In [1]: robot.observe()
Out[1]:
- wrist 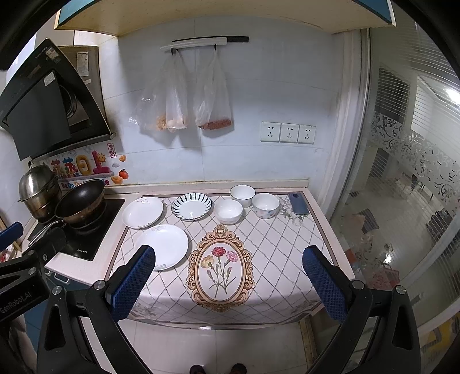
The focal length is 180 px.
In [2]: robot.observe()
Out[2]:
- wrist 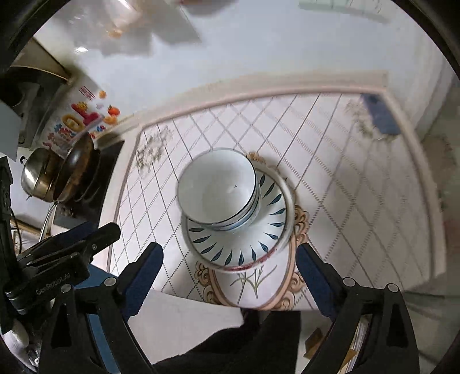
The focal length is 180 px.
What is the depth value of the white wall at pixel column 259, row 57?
About 14.4 inches
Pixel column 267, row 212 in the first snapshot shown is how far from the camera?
About 26.5 inches
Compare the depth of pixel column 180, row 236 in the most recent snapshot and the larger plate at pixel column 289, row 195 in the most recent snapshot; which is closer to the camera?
The larger plate at pixel column 289, row 195 in the most recent snapshot
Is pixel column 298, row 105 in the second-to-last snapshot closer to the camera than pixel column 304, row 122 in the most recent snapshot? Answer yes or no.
No
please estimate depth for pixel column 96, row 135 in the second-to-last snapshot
About 23.3 inches
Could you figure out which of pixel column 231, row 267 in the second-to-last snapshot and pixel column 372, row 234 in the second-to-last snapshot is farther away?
Pixel column 372, row 234 in the second-to-last snapshot
